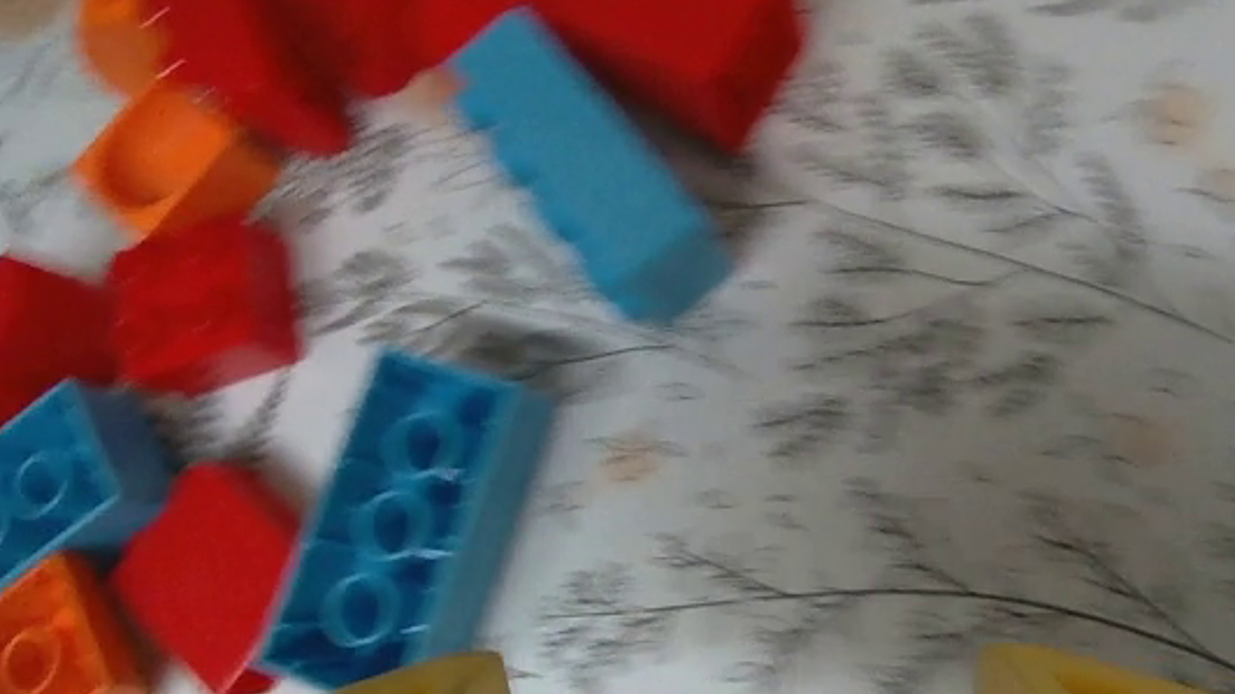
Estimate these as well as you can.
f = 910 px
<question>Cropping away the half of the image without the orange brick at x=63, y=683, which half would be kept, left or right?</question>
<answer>Left</answer>
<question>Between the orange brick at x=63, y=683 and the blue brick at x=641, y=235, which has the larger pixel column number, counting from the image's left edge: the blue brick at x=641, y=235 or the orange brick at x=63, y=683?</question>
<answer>The blue brick</answer>
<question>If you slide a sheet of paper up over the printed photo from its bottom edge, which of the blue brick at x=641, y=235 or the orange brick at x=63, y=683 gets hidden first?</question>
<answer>The orange brick</answer>
